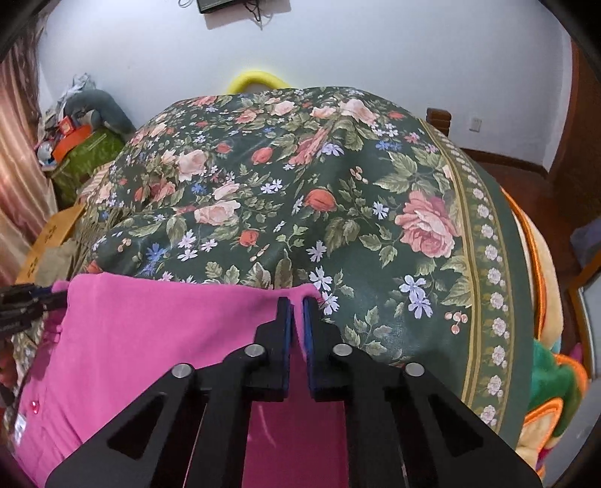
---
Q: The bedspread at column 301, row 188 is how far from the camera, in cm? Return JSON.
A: {"result_cm": 19.2}
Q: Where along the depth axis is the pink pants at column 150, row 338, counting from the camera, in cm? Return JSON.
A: {"result_cm": 11.8}
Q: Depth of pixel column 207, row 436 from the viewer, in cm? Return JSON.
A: {"result_cm": 4.1}
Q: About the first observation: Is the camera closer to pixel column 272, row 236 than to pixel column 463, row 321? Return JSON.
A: {"result": false}
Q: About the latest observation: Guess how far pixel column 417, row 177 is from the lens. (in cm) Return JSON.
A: {"result_cm": 18.4}
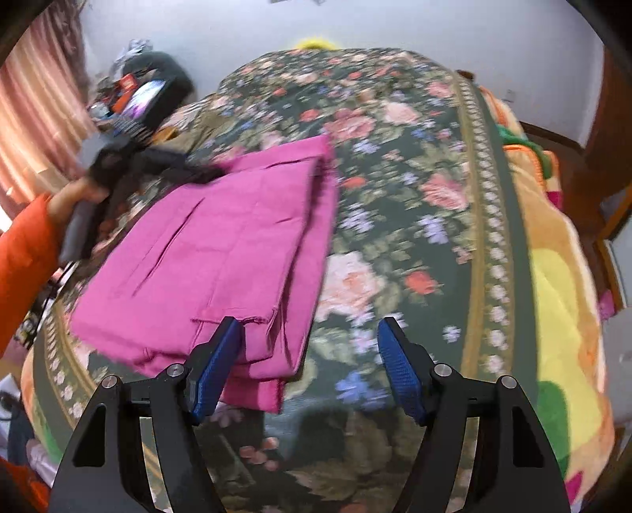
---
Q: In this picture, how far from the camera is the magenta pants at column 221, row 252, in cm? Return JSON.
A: {"result_cm": 15.7}
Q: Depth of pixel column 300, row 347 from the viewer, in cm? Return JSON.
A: {"result_cm": 12.4}
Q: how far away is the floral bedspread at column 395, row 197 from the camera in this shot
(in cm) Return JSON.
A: {"result_cm": 20.0}
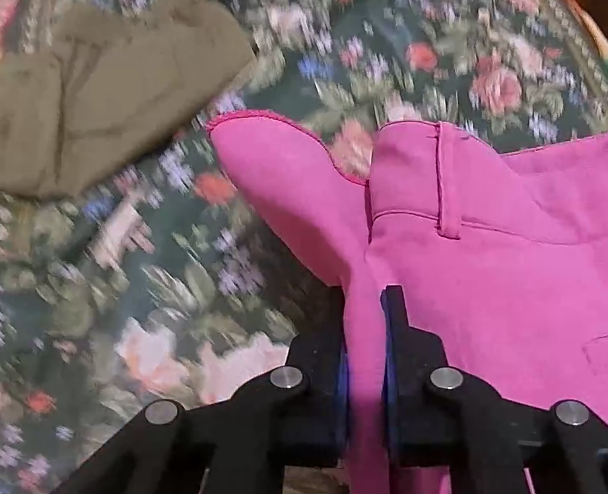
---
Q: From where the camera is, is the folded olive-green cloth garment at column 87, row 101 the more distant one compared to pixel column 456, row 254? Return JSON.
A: {"result": true}
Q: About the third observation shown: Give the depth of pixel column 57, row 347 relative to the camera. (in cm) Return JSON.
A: {"result_cm": 22.4}
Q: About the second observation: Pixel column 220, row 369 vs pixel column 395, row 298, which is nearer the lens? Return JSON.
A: {"result": "pixel column 220, row 369"}
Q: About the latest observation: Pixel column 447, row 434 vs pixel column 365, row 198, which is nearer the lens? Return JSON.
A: {"result": "pixel column 447, row 434"}
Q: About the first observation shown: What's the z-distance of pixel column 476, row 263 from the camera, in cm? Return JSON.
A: {"result_cm": 13.2}
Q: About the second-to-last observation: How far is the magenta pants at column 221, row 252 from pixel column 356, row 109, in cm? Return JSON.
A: {"result_cm": 26.7}
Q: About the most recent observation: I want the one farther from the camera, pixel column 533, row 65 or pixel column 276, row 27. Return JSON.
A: {"result": "pixel column 533, row 65"}
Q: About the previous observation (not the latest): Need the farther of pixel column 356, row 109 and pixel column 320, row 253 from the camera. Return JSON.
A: {"result": "pixel column 356, row 109"}
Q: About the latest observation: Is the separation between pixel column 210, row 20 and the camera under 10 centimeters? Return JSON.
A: {"result": false}
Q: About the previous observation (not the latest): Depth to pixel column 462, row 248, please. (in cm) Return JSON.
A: {"result_cm": 15.9}
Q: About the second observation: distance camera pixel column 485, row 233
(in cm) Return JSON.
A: {"result_cm": 16.5}
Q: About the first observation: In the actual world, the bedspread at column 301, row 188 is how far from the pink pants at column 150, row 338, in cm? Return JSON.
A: {"result_cm": 16.2}
